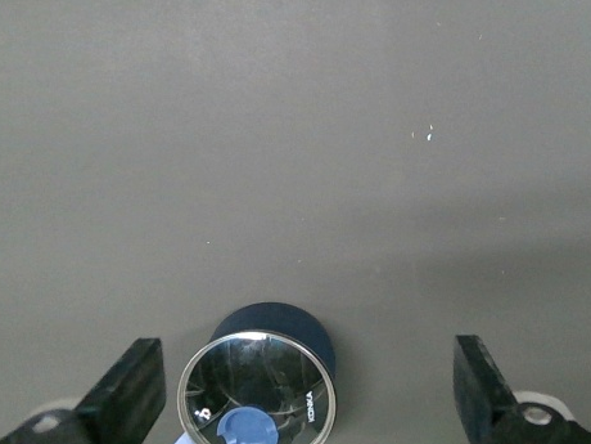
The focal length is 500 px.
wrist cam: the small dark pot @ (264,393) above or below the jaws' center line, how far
0.198 meters down

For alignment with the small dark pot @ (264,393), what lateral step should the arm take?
0.074 meters to the left

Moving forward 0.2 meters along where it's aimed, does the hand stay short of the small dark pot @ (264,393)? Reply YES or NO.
YES

